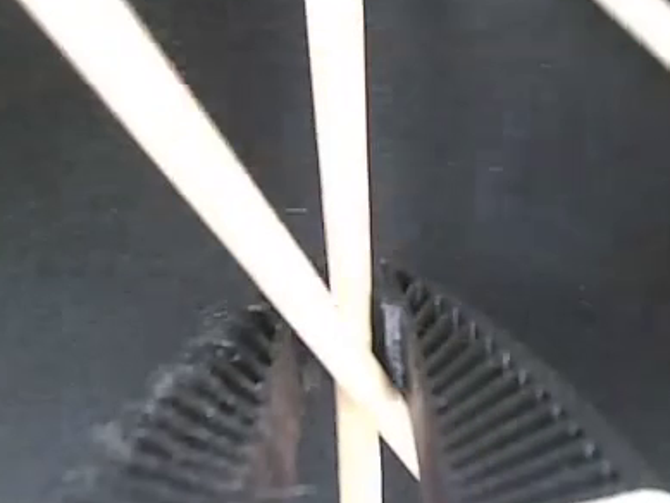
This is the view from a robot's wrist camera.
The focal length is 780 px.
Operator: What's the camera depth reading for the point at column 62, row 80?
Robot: 0.141 metres
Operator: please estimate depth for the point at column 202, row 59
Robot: 0.141 metres
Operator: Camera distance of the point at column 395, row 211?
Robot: 0.154 metres
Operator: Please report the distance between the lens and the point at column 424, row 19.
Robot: 0.141 metres
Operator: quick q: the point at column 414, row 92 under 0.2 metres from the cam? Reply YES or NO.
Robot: YES
